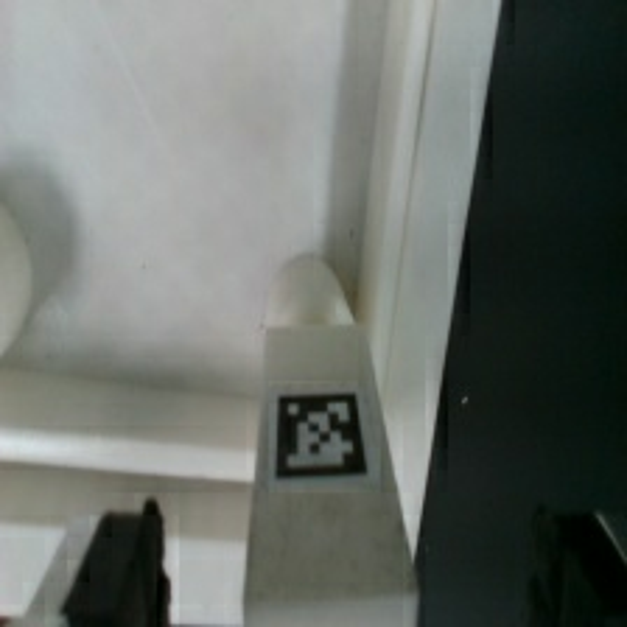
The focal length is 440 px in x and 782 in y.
- Depth estimate for point 368,505, please.
- 4 inches
- Depth estimate for point 426,443, please.
- 6 inches
- Depth estimate for point 281,592, please.
- 3 inches
- Depth estimate for point 351,272, please.
- 7 inches
